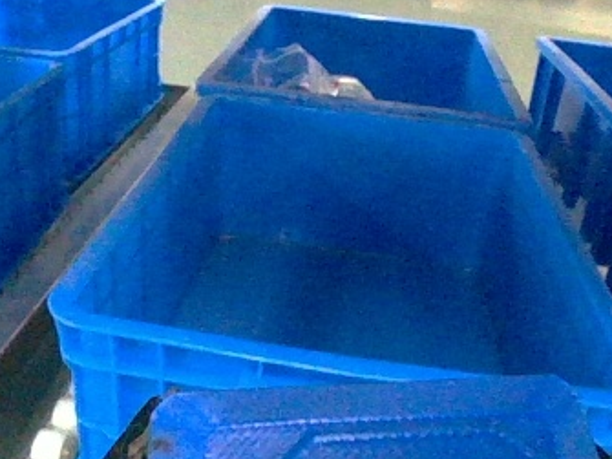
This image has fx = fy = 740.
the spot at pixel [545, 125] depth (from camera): 105.9 centimeters
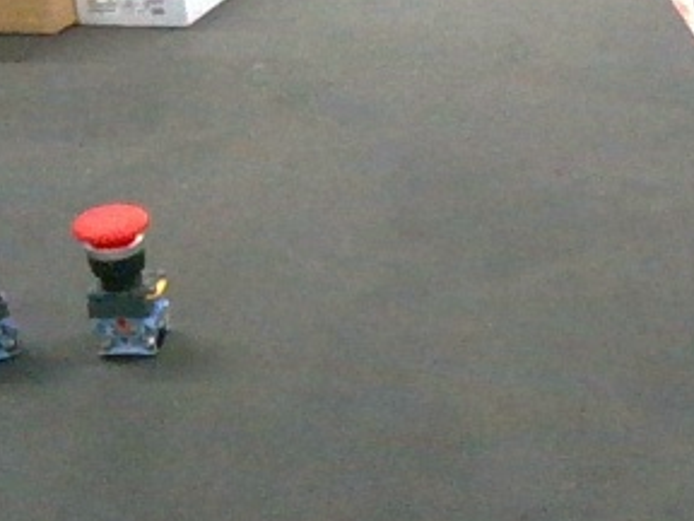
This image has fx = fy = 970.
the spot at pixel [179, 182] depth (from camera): 79.3 centimeters
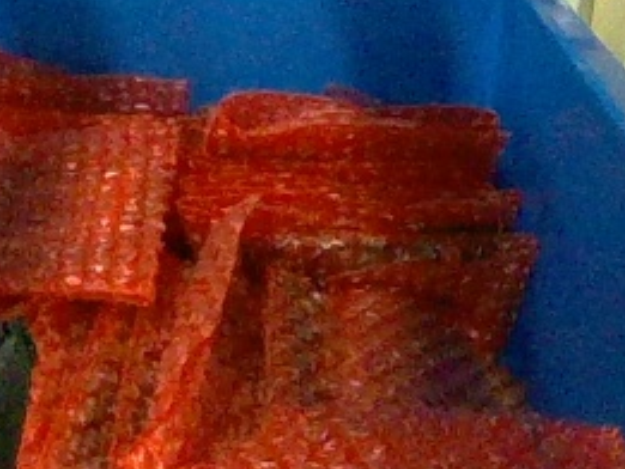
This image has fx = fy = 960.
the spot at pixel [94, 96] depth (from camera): 46.8 centimeters
